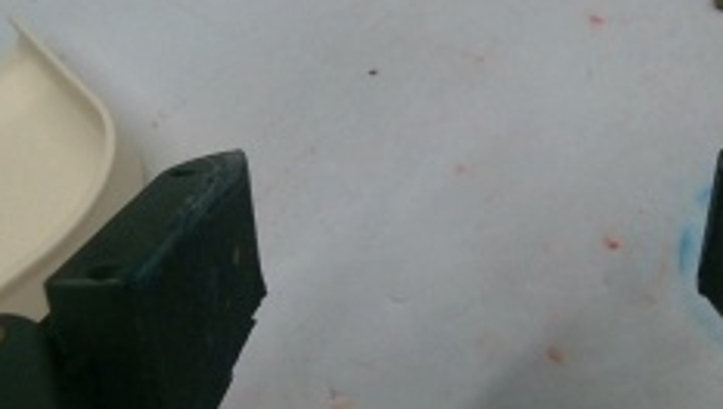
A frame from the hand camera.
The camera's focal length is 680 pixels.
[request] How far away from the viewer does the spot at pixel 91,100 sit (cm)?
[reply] approximately 18.3 centimetres
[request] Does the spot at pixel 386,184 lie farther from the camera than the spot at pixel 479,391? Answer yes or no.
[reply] yes
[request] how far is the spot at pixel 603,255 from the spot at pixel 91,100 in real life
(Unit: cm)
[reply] approximately 13.3 centimetres
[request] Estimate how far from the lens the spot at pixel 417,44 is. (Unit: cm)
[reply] approximately 19.4 centimetres
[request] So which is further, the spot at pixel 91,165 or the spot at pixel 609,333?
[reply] the spot at pixel 91,165
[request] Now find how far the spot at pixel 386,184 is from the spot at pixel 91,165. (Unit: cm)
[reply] approximately 8.4 centimetres
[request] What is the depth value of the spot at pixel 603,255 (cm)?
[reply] approximately 14.2 centimetres
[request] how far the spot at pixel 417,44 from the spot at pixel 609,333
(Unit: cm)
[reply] approximately 10.1 centimetres
